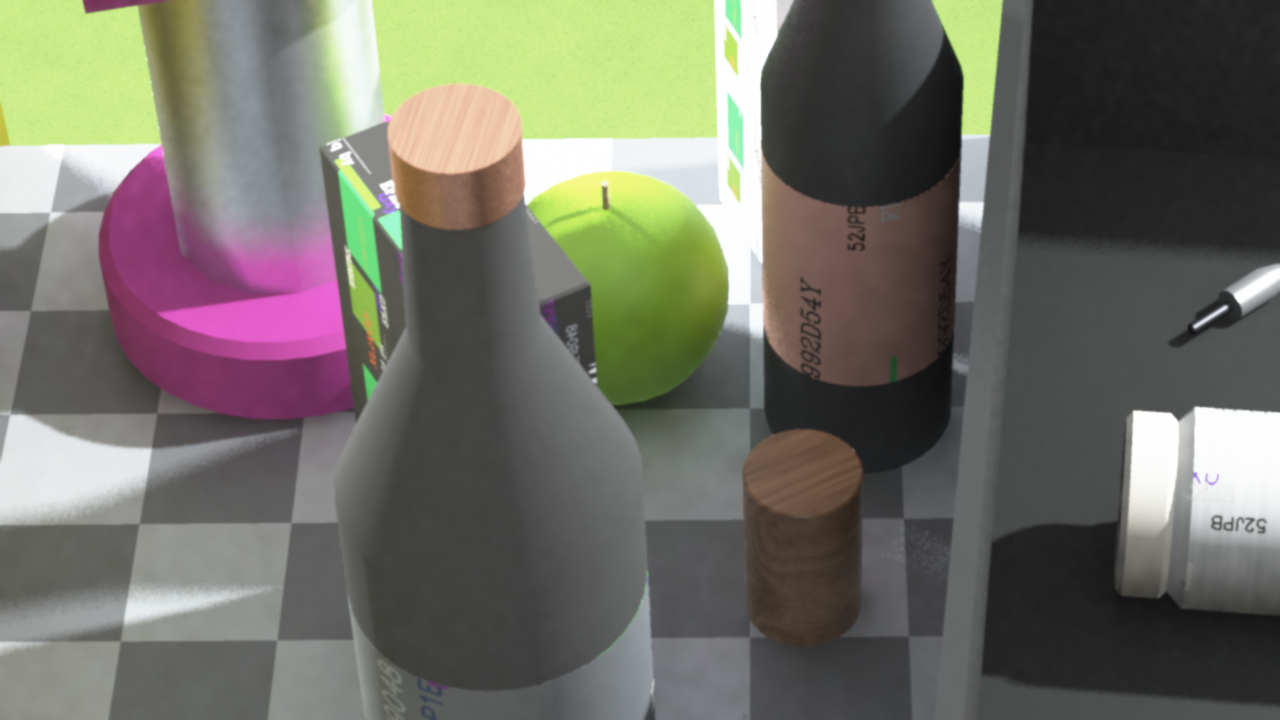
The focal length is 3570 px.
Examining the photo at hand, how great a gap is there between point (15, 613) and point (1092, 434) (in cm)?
34.1

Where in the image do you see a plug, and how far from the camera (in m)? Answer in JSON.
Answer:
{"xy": [1242, 297], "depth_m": 1.157}

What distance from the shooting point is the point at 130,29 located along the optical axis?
268.1 centimetres

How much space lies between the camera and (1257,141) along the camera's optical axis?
1.214 metres

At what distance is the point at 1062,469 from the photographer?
1.120m

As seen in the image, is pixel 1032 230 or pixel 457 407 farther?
pixel 1032 230

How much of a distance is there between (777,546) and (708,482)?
0.271 ft

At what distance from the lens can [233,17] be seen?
1061 millimetres

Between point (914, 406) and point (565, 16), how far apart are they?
1.593 m

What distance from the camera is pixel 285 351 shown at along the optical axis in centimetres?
112.7

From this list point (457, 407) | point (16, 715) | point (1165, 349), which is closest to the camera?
point (457, 407)

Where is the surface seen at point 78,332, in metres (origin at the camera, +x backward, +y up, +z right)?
(-1.183, 0.009, -0.186)

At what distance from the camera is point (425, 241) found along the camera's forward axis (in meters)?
0.803

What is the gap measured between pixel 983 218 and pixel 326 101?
0.771 ft

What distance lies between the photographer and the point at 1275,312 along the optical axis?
3.825ft

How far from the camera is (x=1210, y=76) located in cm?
119.6

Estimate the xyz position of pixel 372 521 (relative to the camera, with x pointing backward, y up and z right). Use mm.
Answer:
(-856, -39, -64)

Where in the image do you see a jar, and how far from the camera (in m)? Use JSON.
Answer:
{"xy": [1201, 510], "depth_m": 1.037}

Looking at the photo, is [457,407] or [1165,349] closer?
[457,407]
